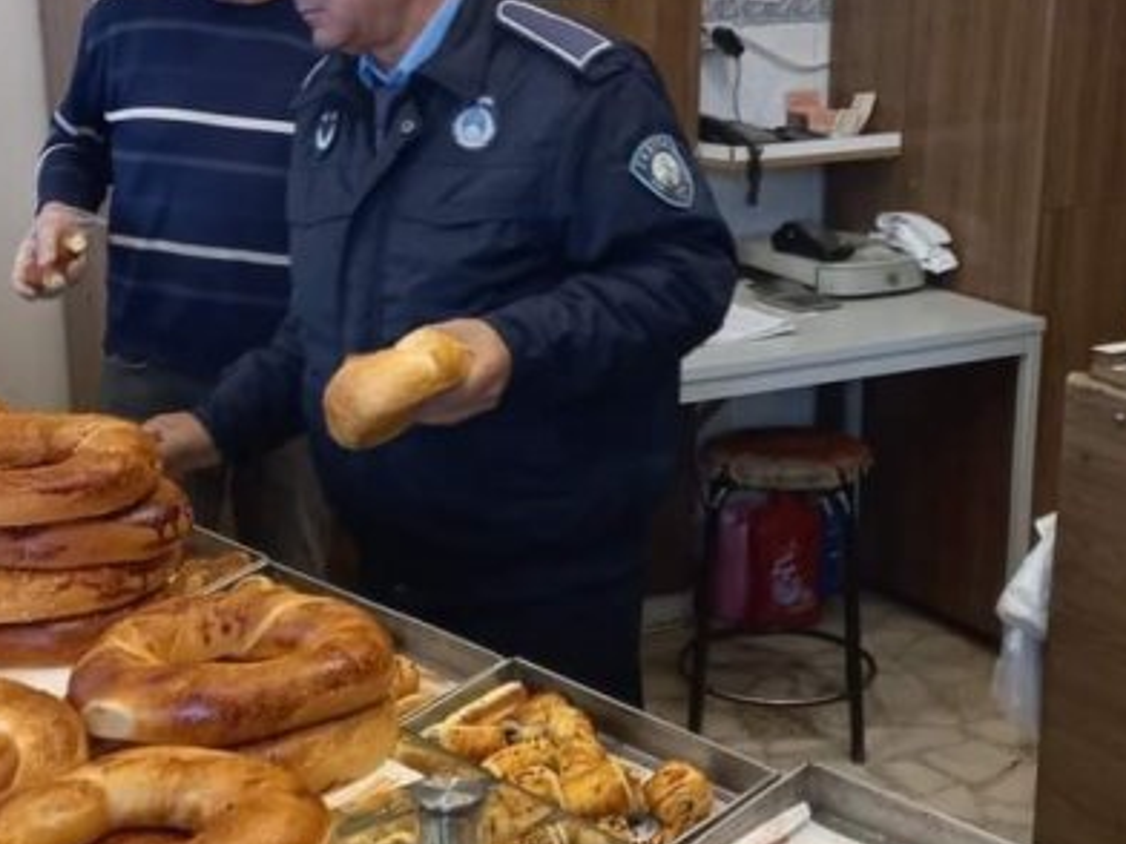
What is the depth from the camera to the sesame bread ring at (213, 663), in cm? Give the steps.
Edges: (74, 708), (386, 630)
True size across the view ~ 20.7 cm
Size in the image = sqrt((386 - 74)**2 + (708 - 630)**2) = 322 px
Focal length ~ 1930 px
Distance = focal length * true size / size in the image = 1930 * 20.7 / 322 = 124.1 cm
